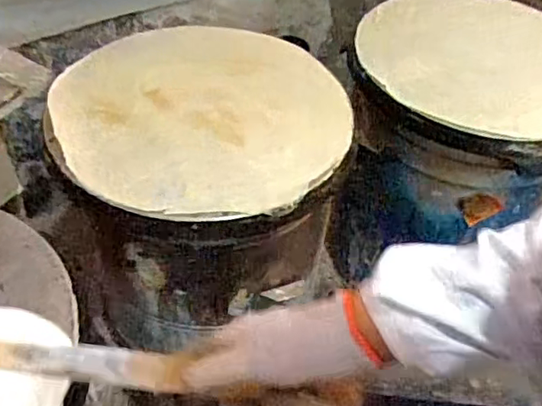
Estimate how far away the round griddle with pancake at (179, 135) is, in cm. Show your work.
Edge pixels: (43, 127), (353, 125)
Actual size ≈ 39.5 cm
Size in the image = √((353 − 43)² + (127 − 125)²) = 310 px
Focal length ≈ 580 px
Distance = focal length × actual size ÷ size in the image = 580 × 39.5 ÷ 310 = 73.9 cm
